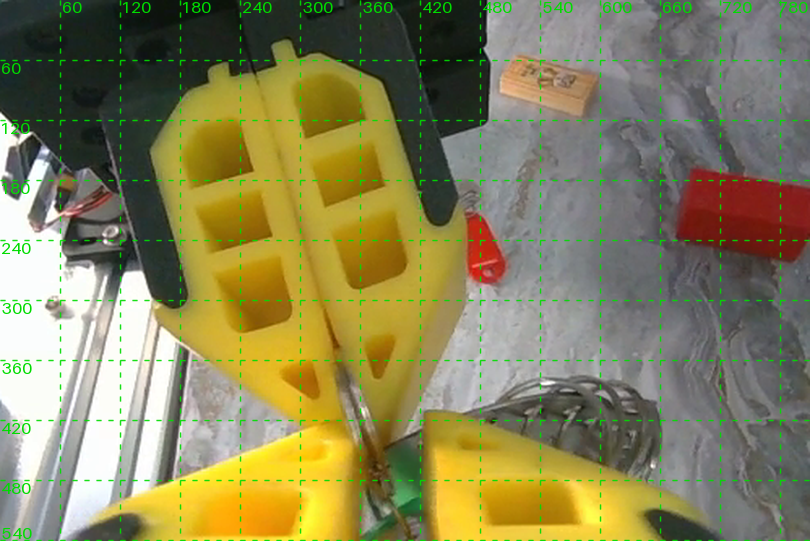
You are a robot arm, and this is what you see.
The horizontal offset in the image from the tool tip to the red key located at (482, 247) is 5.3 cm to the right.
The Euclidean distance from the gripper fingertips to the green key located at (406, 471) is 0.7 cm.
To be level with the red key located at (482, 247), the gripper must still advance 23.6 cm.
